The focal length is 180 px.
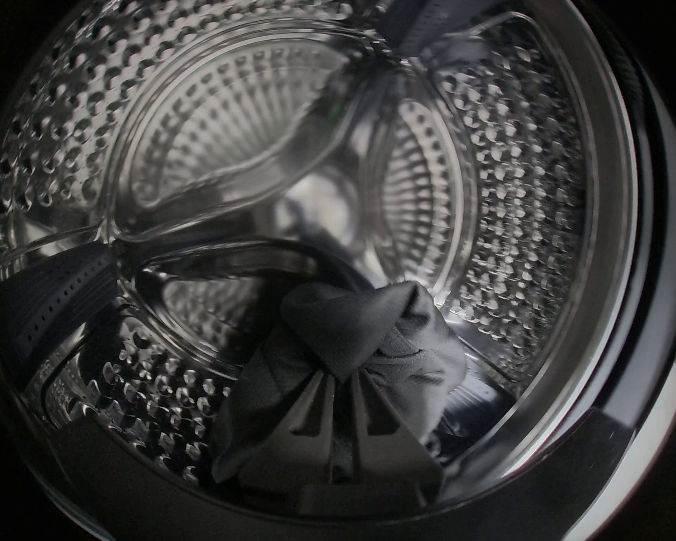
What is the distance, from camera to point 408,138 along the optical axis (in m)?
0.213

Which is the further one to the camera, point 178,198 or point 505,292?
point 505,292

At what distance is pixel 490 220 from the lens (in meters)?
0.219

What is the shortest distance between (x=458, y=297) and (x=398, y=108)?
29.4 cm

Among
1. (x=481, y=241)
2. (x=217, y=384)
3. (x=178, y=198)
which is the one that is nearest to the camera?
(x=178, y=198)

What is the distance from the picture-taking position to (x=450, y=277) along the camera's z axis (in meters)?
0.286

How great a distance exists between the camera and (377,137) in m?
0.170

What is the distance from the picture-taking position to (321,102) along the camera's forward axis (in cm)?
13.9

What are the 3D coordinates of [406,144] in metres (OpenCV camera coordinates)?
(0.095, -0.174, 0.213)

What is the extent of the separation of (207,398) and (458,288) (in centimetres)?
39.5

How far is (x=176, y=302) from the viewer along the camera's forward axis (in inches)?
6.40

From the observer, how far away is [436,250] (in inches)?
11.93

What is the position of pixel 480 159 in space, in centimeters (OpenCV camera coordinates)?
(20.9, -16.4, 19.9)

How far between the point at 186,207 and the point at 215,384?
0.216 m

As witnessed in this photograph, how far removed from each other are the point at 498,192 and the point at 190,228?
1.257 feet

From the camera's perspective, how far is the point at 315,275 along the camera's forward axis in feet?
0.609

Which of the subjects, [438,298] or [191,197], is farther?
[438,298]
